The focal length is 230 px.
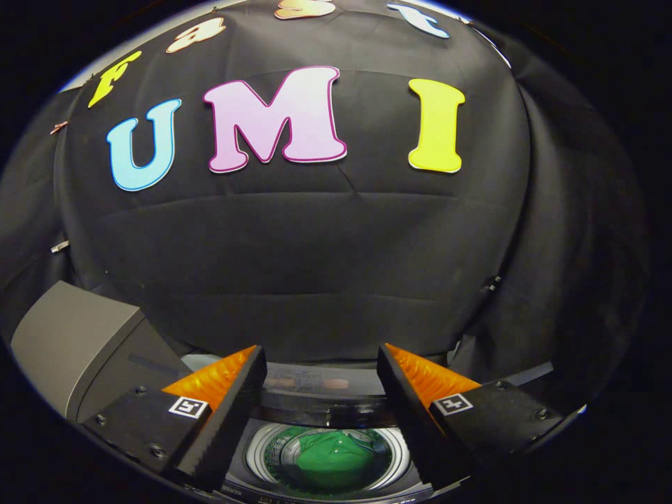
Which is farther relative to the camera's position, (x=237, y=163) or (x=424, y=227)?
(x=424, y=227)

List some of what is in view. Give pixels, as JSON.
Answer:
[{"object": "washing machine", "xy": [325, 406]}]

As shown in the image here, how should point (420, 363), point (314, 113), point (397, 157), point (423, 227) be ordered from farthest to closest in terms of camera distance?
point (423, 227) > point (397, 157) > point (314, 113) > point (420, 363)

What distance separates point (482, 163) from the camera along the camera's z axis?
496 millimetres

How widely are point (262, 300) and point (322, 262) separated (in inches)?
9.23

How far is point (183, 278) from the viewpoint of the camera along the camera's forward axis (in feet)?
2.035

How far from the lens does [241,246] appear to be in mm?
581

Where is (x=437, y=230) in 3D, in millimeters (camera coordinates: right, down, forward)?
(276, -69, 581)

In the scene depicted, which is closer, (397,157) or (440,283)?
(397,157)

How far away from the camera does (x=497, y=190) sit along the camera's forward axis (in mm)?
531

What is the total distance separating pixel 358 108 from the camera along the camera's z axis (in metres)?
0.434

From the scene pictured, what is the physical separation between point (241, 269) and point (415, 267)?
0.495 metres

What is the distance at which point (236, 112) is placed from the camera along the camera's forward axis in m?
0.420

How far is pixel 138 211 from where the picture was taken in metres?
0.508

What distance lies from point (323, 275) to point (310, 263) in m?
0.055

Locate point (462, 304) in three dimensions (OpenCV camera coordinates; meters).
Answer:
(0.445, 0.202, 0.697)

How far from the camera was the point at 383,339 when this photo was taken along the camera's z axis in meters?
0.746

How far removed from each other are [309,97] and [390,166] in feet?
0.904
